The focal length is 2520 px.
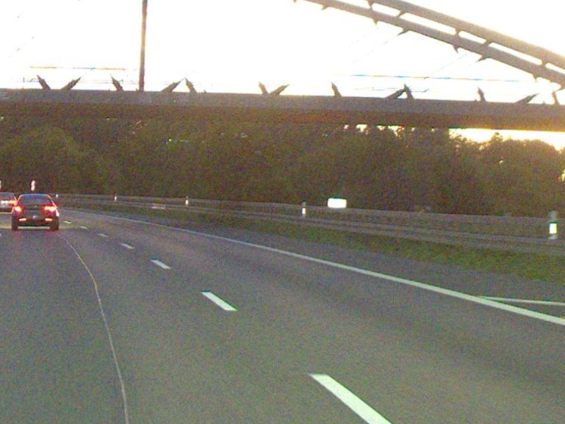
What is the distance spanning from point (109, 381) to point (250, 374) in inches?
60.5

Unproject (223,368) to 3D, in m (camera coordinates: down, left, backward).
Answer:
(1.33, 0.50, -21.50)

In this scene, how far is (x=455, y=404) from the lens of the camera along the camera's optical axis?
59.8 ft

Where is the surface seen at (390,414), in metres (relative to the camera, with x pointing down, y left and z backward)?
(1.38, -0.74, -17.32)

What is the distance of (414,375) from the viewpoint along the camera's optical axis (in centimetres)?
2082

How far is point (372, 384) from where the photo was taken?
787 inches

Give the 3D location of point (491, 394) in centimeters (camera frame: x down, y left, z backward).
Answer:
(138, -159, -1922)

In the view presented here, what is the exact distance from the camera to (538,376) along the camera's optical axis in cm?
2088

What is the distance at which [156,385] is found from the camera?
64.1 ft

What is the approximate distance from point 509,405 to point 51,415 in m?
3.41

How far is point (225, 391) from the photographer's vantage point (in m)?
19.2

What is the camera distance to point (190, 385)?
19.6 meters

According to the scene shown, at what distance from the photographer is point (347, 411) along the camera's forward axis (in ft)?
57.3

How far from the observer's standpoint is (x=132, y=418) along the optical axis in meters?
17.0
